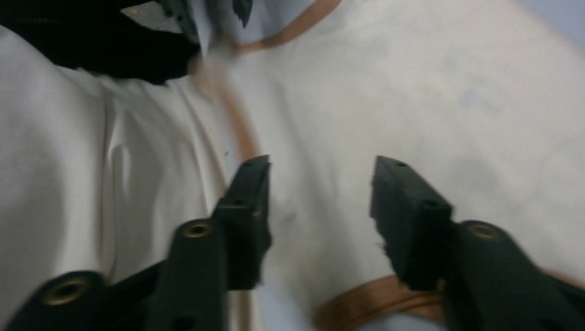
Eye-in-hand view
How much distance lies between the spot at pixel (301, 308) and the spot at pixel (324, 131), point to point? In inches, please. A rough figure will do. 4 in.
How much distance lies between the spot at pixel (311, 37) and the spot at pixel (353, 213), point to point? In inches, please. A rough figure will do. 6 in.
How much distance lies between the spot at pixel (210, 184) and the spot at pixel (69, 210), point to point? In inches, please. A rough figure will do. 3 in.
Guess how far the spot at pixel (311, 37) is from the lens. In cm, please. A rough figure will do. 23 cm.
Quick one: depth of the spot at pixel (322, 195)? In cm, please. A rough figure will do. 17 cm.
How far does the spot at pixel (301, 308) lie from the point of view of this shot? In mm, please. 141 mm.
